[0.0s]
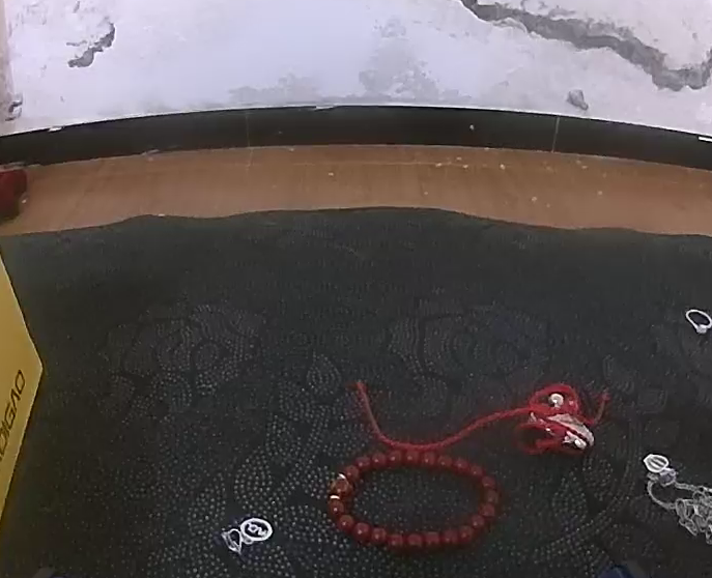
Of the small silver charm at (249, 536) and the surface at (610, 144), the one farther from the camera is the surface at (610, 144).
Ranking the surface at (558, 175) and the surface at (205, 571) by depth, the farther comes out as the surface at (558, 175).
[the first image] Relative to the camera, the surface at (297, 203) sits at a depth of 138 centimetres.
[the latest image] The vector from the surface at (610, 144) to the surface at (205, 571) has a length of 166 centimetres.
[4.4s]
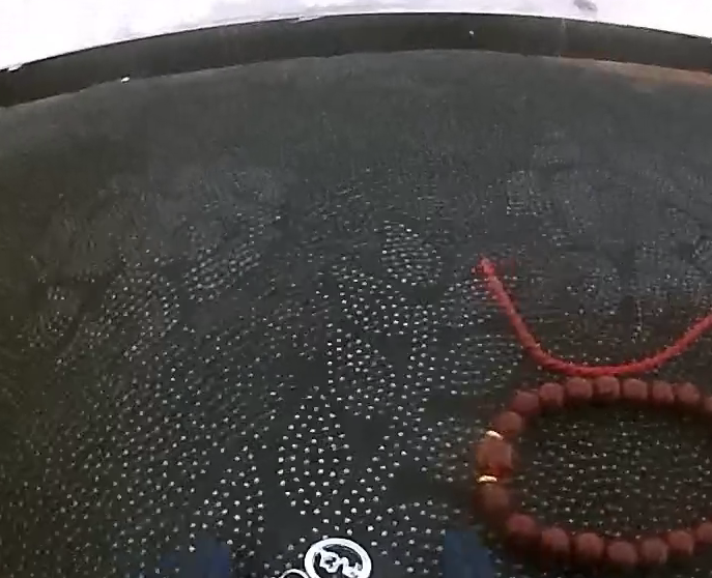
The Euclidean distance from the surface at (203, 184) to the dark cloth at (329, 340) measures 9 centimetres.
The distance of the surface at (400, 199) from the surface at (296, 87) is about 10 centimetres.
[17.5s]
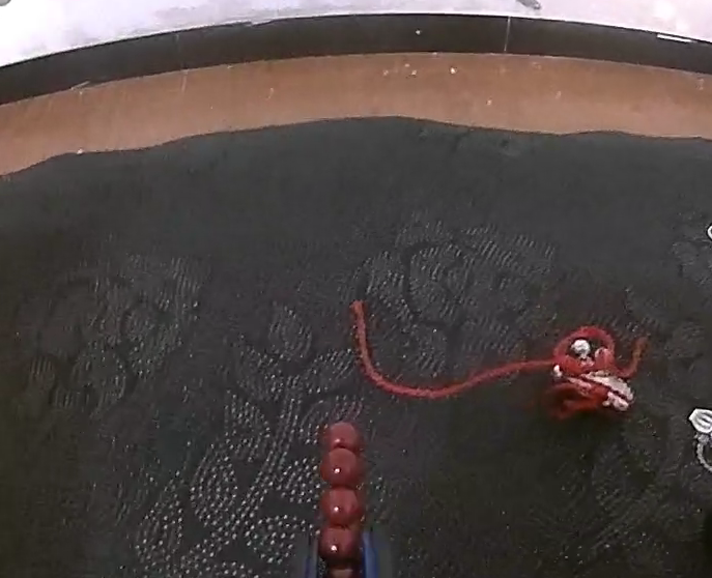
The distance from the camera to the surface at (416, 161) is 36 centimetres.
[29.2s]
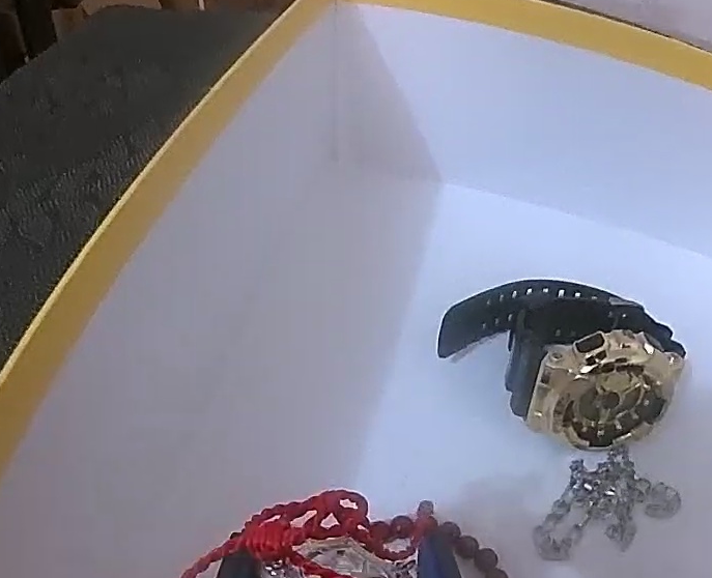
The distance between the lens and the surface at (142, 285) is 16 centimetres.
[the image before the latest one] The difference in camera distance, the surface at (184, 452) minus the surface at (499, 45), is -129 centimetres.
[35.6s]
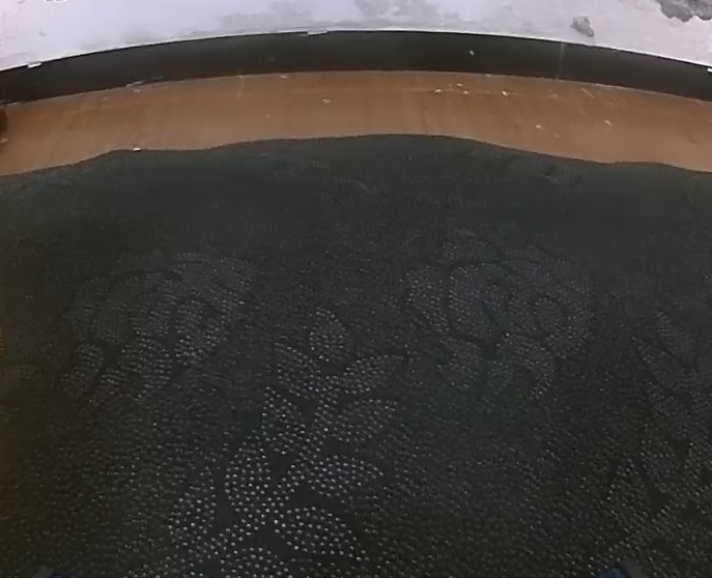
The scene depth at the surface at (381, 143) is 40 centimetres.
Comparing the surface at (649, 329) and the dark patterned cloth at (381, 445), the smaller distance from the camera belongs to the dark patterned cloth at (381, 445).
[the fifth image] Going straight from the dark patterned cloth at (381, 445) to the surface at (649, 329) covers 15 centimetres.
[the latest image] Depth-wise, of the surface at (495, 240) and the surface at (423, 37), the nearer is the surface at (495, 240).
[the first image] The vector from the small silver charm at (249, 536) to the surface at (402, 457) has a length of 8 centimetres.
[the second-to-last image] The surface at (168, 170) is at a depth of 16 centimetres.
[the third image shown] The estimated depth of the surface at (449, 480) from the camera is 22 centimetres.
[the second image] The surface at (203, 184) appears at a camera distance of 22 centimetres.
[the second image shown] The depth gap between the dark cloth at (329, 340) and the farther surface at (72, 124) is 11 centimetres.
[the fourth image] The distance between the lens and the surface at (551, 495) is 21 centimetres.
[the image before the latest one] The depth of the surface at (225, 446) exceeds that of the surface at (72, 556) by 7 centimetres.
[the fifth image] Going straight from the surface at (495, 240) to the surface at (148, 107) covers 127 centimetres.
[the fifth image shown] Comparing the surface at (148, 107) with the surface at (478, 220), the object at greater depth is the surface at (148, 107).
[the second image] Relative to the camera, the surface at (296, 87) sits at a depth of 28 centimetres.
